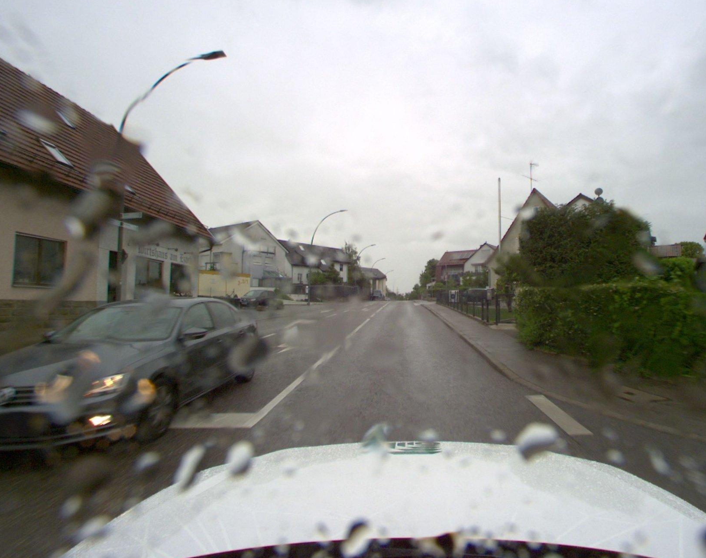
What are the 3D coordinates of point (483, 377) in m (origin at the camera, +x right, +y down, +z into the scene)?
(2.15, 1.58, 6.63)

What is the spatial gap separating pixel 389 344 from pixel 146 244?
13.2 metres

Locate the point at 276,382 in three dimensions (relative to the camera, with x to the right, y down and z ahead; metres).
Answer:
(-1.19, 1.65, 6.97)

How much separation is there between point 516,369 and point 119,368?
5575 mm

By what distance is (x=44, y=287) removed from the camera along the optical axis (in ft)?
46.8

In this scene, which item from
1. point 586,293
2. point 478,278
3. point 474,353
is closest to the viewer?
point 586,293

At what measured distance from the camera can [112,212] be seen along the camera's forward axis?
17.2 m

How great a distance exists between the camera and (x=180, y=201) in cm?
2467

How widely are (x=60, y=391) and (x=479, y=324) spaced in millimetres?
12713

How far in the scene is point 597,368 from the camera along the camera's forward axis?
21.7 ft

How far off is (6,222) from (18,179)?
1333mm

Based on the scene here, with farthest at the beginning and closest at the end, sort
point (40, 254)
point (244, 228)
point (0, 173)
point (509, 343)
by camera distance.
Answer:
point (244, 228) → point (40, 254) → point (0, 173) → point (509, 343)

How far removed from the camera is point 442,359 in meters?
8.34

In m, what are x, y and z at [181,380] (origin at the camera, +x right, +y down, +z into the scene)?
(-1.89, 1.13, 4.98)

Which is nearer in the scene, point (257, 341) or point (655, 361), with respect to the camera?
point (655, 361)

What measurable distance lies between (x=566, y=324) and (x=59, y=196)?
51.3 ft

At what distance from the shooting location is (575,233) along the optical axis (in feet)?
33.5

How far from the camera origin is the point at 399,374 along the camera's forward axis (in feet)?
23.2

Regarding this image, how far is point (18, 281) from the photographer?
13561mm

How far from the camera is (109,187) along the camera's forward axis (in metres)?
16.5

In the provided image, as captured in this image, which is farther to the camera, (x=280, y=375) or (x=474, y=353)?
(x=474, y=353)

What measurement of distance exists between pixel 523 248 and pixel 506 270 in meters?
8.73

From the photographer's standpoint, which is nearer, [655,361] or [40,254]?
[655,361]
